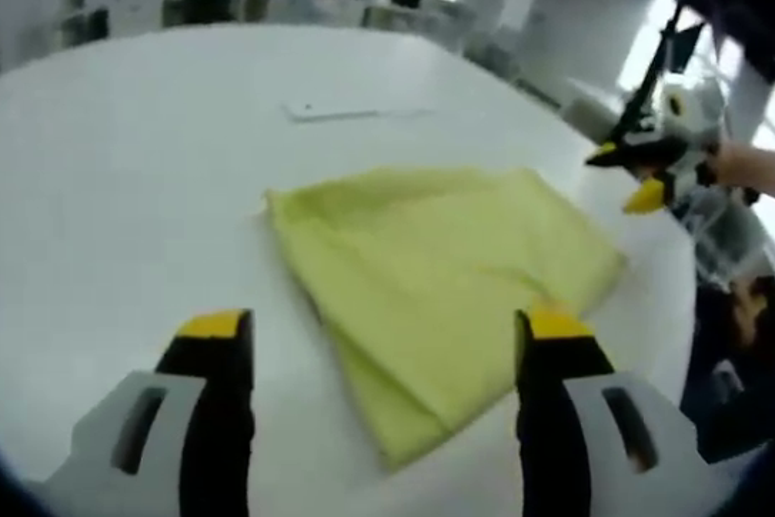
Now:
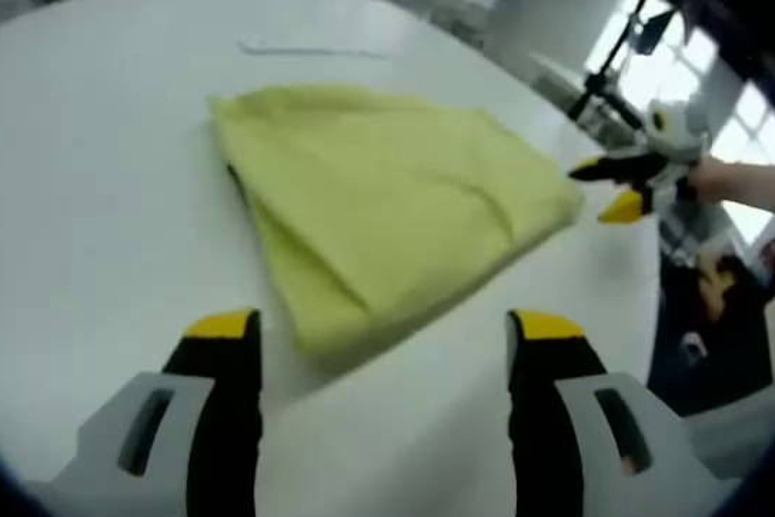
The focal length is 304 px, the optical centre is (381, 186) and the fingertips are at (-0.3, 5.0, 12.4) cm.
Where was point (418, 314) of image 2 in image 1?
[476, 410]
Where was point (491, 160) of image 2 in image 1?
[539, 232]
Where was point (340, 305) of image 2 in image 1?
[412, 420]
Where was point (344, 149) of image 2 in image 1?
[403, 249]
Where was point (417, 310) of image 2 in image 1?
[476, 408]
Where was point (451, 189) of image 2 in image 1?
[503, 276]
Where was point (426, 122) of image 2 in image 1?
[479, 200]
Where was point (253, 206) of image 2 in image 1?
[326, 326]
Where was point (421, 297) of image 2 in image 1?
[481, 396]
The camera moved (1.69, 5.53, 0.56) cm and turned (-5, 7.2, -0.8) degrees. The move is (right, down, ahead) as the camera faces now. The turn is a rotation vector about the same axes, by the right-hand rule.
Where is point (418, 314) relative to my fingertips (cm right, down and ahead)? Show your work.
Same point in image 1: (476, 410)
Lens distortion: too large to triangulate
Depth ~ 15.6 cm
Right of the camera ~ 2.0 cm
Down from the camera ~ 7.1 cm
From the fingertips = (right, down, depth) - fingertips = (2.0, 7.1, 15.6) - (-0.3, 5.0, 12.4) = (2.3, 2.1, 3.2) cm
Between the fingers? no
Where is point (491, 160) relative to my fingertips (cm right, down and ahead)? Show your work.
Same point in image 1: (539, 232)
Lens distortion: too large to triangulate
Depth ~ 29.6 cm
Right of the camera ~ 11.2 cm
Down from the camera ~ -2.6 cm
From the fingertips = (right, down, depth) - fingertips = (11.2, -2.6, 29.6) - (-0.3, 5.0, 12.4) = (11.5, -7.6, 17.2) cm
Between the fingers? no
